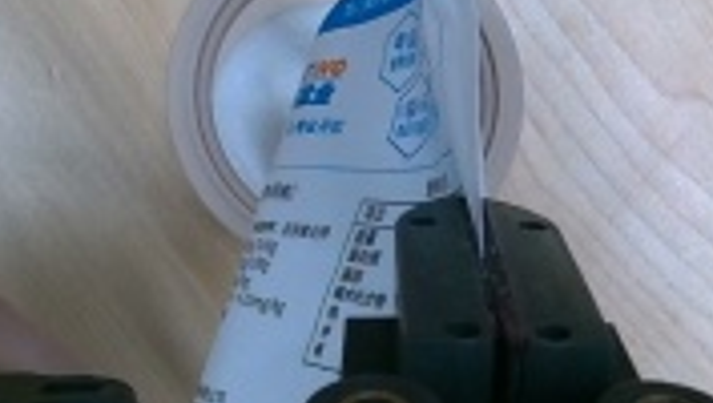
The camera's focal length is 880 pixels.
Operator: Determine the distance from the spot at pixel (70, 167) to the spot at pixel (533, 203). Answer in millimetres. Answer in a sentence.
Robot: The spot at pixel (533, 203) lies at a distance from the spot at pixel (70, 167) of about 150 mm.
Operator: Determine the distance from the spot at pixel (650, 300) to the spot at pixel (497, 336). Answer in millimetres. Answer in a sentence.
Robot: The spot at pixel (497, 336) lies at a distance from the spot at pixel (650, 300) of about 229 mm.
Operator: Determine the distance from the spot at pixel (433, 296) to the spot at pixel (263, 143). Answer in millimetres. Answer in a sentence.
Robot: The spot at pixel (263, 143) lies at a distance from the spot at pixel (433, 296) of about 113 mm.
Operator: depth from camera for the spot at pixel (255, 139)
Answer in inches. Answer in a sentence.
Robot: From where the picture was taken, the spot at pixel (255, 139) is about 7.7 in away.
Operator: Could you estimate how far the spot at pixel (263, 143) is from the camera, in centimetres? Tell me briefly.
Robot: The spot at pixel (263, 143) sits 19.6 cm from the camera.
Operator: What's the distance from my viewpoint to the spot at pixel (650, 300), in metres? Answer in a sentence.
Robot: Seen from the camera, the spot at pixel (650, 300) lies at a depth of 0.295 m.
